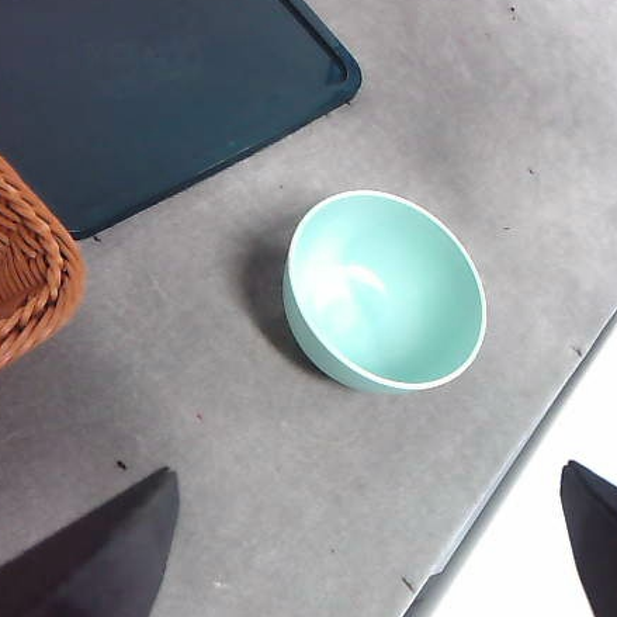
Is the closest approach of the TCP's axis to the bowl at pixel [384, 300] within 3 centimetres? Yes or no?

No.

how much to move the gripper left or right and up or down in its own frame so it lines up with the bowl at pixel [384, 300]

It's 0.7 centimetres right and 5.4 centimetres down in the gripper's frame.

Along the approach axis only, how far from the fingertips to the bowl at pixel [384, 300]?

Around 28.2 centimetres to go.

